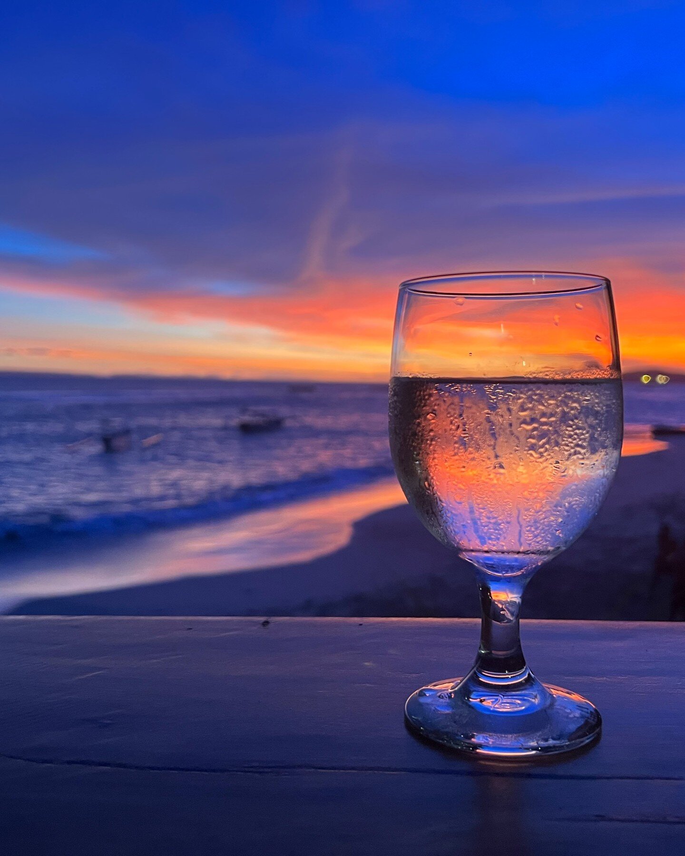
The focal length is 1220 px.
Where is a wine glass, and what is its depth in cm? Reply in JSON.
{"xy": [506, 473], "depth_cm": 40.4}
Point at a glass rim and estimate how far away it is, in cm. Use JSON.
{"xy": [504, 276], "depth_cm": 42.6}
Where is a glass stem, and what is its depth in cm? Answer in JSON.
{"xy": [501, 629], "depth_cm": 42.2}
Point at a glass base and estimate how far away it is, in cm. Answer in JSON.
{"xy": [503, 716], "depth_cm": 40.7}
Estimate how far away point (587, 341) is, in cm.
42.2
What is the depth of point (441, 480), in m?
0.417
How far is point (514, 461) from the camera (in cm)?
40.3
